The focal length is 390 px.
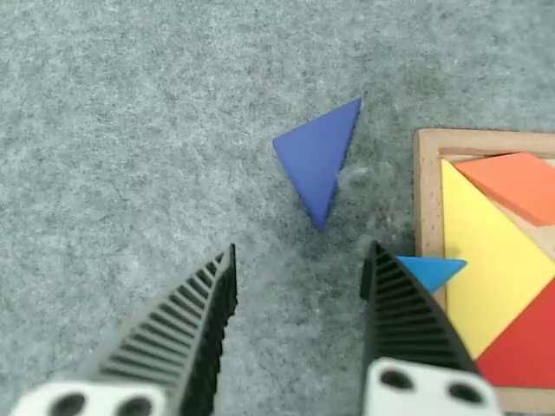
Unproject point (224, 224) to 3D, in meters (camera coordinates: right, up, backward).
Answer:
(-0.025, -0.007, -0.185)

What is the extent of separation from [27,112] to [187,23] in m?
0.094

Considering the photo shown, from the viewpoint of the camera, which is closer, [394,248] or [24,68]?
[394,248]

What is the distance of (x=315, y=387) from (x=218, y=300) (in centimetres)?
8.7

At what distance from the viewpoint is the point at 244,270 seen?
0.592ft

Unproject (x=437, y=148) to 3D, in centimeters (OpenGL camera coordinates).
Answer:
(7.4, 2.8, -18.0)

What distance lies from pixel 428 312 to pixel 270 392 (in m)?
0.097

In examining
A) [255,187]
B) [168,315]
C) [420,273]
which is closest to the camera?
[168,315]

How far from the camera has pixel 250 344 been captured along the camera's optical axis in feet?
0.570

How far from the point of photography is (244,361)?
172 mm

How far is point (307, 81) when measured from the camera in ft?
0.654

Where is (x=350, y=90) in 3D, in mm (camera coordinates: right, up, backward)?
(38, 60, -197)

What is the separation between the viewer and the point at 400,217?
0.600 feet

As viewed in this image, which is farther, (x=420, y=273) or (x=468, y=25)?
(x=468, y=25)

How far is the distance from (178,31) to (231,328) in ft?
0.505

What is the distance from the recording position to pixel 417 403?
0.071 meters

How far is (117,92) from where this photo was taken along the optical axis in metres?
0.201

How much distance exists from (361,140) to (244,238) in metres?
0.074

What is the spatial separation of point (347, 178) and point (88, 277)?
0.422 ft

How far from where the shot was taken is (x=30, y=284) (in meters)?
0.182

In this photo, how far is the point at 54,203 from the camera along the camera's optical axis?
0.189 m

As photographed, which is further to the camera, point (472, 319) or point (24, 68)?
point (24, 68)

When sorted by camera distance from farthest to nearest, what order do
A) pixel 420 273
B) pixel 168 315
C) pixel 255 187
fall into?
1. pixel 255 187
2. pixel 420 273
3. pixel 168 315
